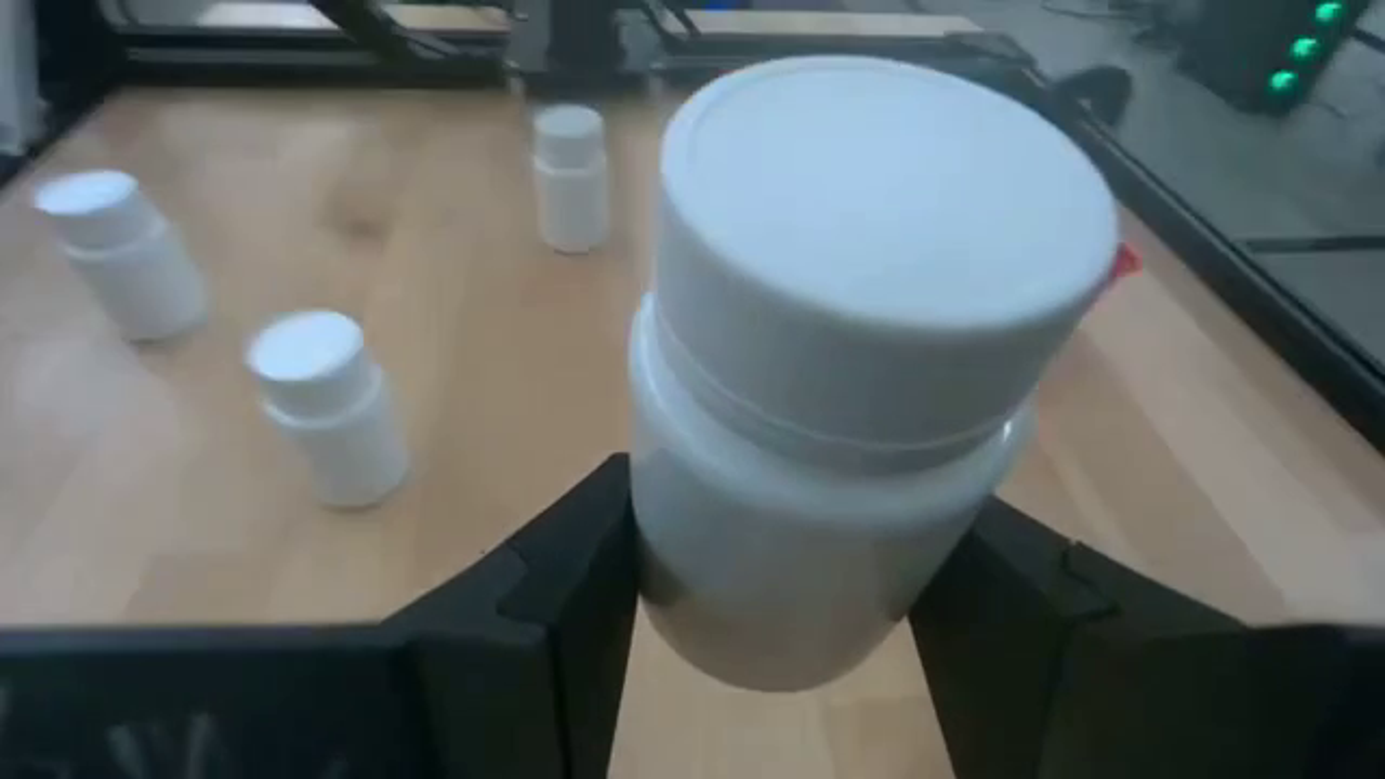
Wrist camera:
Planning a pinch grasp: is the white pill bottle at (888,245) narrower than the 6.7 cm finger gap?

yes

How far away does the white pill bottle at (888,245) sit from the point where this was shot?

2.1 in

